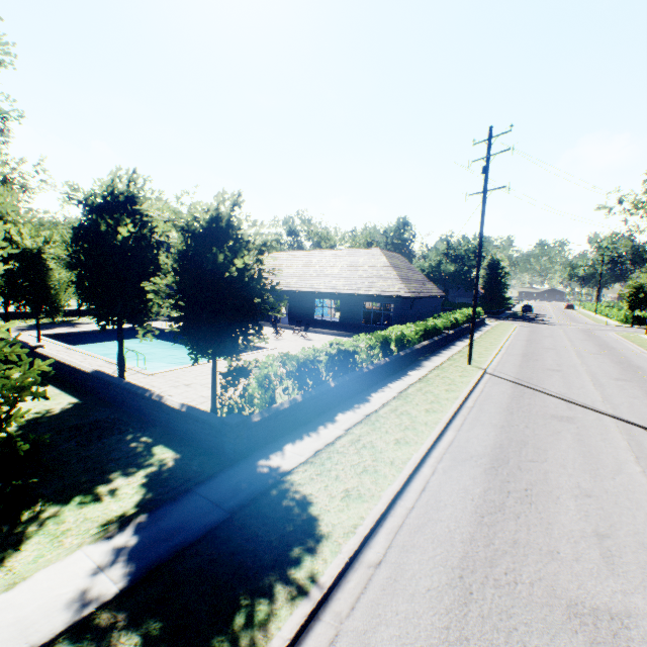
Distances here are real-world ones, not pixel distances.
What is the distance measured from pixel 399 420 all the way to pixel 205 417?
557 cm

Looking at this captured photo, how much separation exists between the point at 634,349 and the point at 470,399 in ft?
74.6

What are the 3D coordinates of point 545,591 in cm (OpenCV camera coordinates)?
(306, 370, 446)

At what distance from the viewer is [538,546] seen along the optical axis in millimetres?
5250

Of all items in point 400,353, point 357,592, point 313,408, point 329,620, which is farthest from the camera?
point 400,353

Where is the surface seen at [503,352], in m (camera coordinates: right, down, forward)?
(12.25, 1.96, 21.97)

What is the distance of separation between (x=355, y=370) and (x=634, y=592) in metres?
9.34

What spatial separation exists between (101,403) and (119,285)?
13.9 ft

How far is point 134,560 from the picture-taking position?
4.61 m

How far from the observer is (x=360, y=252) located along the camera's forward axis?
32312mm

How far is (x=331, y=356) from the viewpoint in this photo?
11.7 meters

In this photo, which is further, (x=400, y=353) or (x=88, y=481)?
(x=400, y=353)

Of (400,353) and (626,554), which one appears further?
(400,353)

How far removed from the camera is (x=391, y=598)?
4.29 meters

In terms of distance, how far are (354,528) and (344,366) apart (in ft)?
23.8

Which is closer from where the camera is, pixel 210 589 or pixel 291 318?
pixel 210 589

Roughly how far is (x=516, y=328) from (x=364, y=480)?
122ft

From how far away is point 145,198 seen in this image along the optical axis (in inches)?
493

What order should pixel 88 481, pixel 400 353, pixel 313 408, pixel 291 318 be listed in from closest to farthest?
pixel 88 481 < pixel 313 408 < pixel 400 353 < pixel 291 318

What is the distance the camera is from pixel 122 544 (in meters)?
4.88

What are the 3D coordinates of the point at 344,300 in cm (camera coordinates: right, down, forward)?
(182, -200, 2848)

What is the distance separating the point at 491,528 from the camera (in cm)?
562

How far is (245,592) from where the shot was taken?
418cm
